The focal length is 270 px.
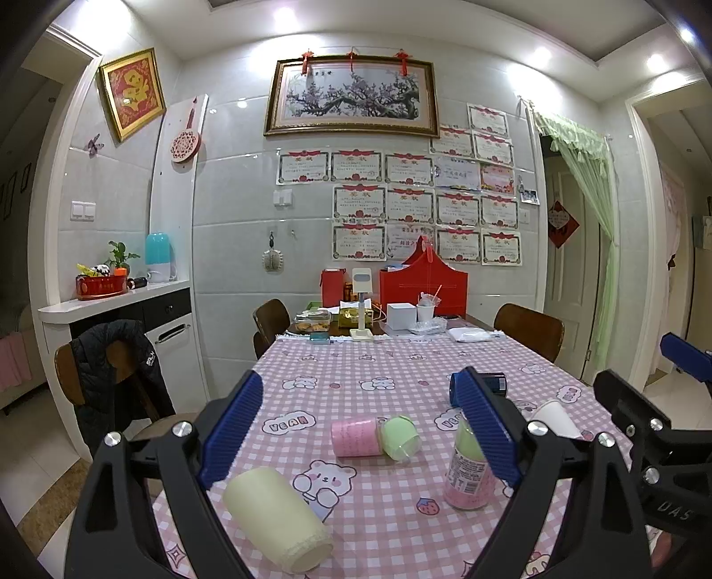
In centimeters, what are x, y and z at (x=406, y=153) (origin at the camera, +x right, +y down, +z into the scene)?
(26.3, -78.3, 132.5)

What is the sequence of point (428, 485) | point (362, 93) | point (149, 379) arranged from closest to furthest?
1. point (428, 485)
2. point (149, 379)
3. point (362, 93)

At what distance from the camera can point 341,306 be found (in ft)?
3.62

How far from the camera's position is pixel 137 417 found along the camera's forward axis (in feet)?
2.50

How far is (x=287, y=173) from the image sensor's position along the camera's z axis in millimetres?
1326

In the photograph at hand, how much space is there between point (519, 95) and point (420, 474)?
7.037 ft

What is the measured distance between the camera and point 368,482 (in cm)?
30.6

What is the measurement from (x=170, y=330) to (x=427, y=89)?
6.461 feet

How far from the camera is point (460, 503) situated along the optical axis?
240 millimetres

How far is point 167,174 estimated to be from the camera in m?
1.25

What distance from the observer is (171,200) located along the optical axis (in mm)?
1287

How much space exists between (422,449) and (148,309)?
1.26 metres

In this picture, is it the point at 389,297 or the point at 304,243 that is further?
the point at 304,243

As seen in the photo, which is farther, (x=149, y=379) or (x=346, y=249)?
(x=346, y=249)

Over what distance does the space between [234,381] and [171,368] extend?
441 mm

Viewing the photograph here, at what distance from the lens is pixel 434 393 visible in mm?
549

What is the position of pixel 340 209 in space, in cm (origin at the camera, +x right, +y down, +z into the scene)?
(-9.2, -45.6, 136.9)

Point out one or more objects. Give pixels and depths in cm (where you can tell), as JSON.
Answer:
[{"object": "pale yellow cup", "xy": [278, 519], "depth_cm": 17.7}, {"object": "black jacket", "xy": [93, 365]}]
